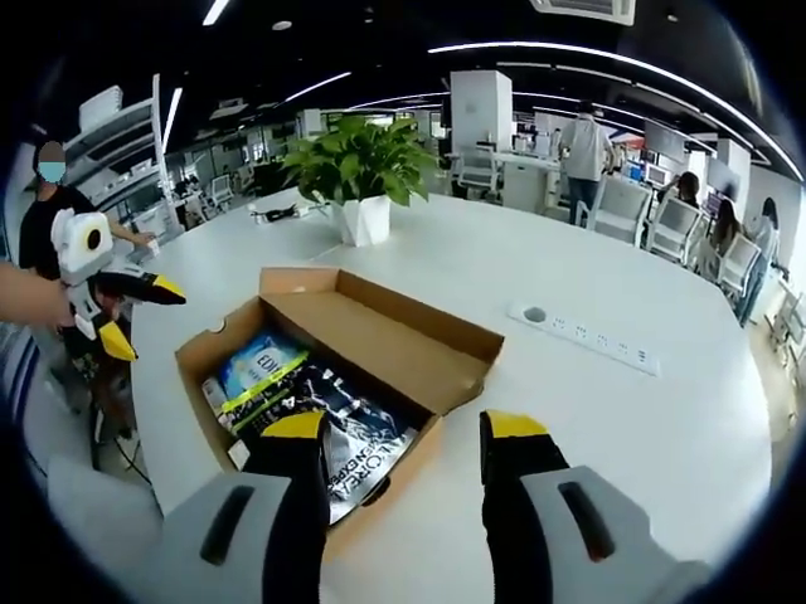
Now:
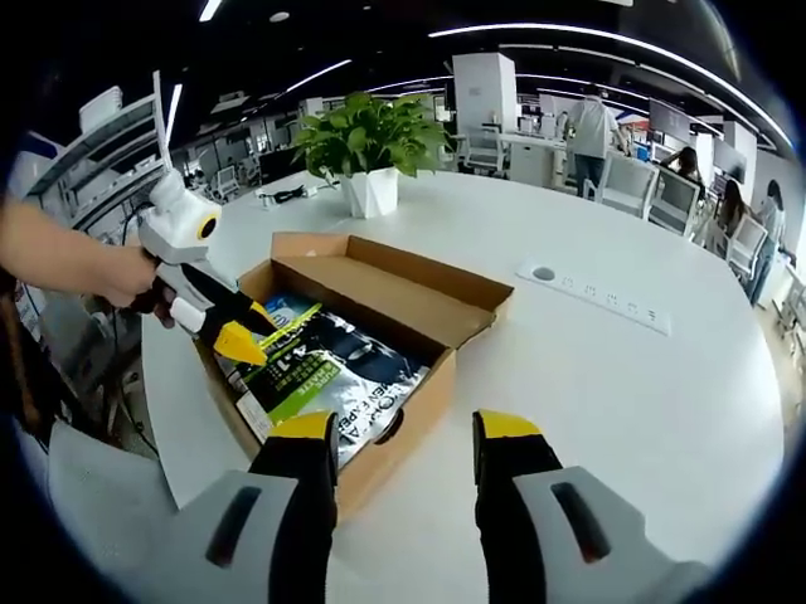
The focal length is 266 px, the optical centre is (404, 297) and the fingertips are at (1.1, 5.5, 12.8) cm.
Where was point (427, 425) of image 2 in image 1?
[415, 478]
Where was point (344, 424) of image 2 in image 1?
[333, 482]
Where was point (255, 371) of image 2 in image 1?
[244, 420]
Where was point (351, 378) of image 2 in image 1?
[339, 436]
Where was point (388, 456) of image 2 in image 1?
[376, 511]
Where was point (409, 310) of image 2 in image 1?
[399, 360]
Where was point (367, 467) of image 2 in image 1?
[355, 523]
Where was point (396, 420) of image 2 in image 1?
[383, 484]
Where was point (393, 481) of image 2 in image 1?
[383, 525]
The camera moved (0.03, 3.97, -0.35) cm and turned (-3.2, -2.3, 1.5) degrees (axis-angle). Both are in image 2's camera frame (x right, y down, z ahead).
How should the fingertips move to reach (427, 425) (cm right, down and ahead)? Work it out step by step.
Match in image 1: (415, 478)
Lens distortion: too large to triangulate
Depth by eye ≈ 21.3 cm
Right of the camera ≈ 2.0 cm
Down from the camera ≈ 11.2 cm
Offset = (right, down, depth) - fingertips = (2.0, 11.2, 21.3) - (1.1, 5.5, 12.8) = (0.9, 5.7, 8.5) cm
Between the fingers? no
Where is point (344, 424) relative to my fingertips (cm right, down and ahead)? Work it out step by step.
Match in image 1: (333, 482)
Lens distortion: too large to triangulate
Depth by eye ≈ 17.4 cm
Right of the camera ≈ -4.4 cm
Down from the camera ≈ 9.2 cm
Offset = (right, down, depth) - fingertips = (-4.4, 9.2, 17.4) - (1.1, 5.5, 12.8) = (-5.5, 3.7, 4.6) cm
Between the fingers? no
